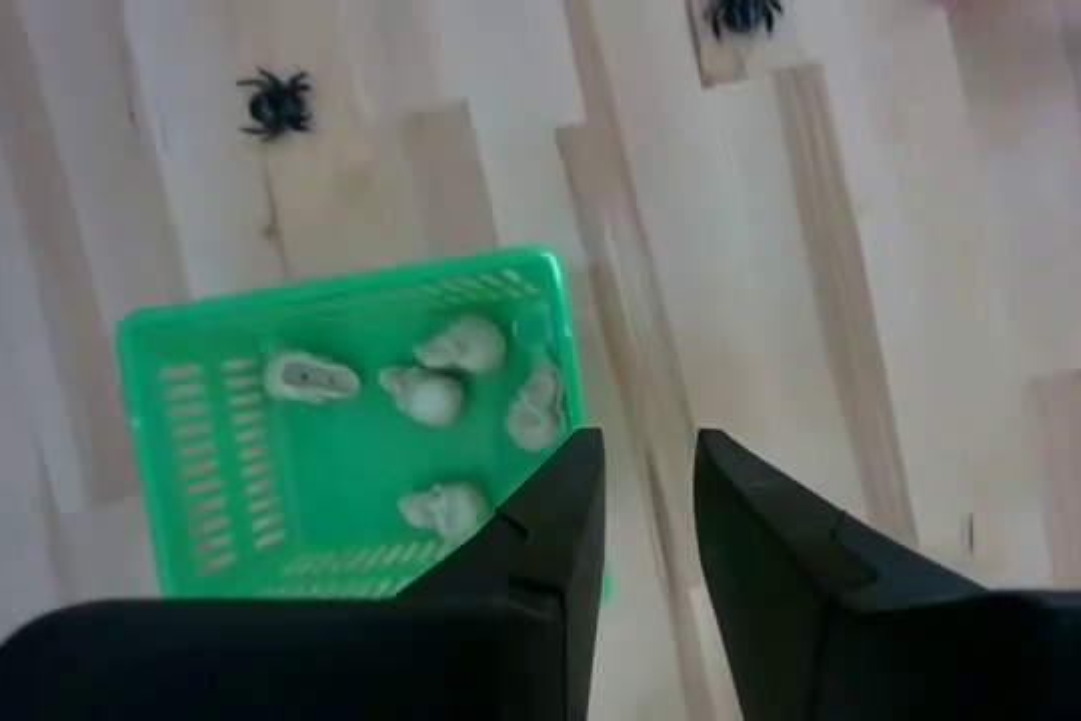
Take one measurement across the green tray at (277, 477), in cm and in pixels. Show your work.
Physical size: about 14.9 cm
Edges: (141, 472), (581, 401)
Size in the image = sqrt((581 - 141)^2 + (472 - 401)^2) = 446 px
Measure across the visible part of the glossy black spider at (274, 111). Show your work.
Physical size: about 2.5 cm
Edges: (272, 75), (277, 137)
Size in the image = sqrt((277 - 272)^2 + (137 - 75)^2) = 62 px
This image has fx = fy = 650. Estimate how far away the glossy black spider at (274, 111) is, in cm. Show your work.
Depth = focal length * physical size / size in the image = 650 * 2.5 / 62 = 26.2 cm
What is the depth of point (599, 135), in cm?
24.2
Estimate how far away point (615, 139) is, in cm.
24.1
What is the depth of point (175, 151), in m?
0.26
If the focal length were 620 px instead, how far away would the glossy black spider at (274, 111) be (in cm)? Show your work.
Depth = focal length * physical size / size in the image = 620 * 2.5 / 62 = 25.0 cm
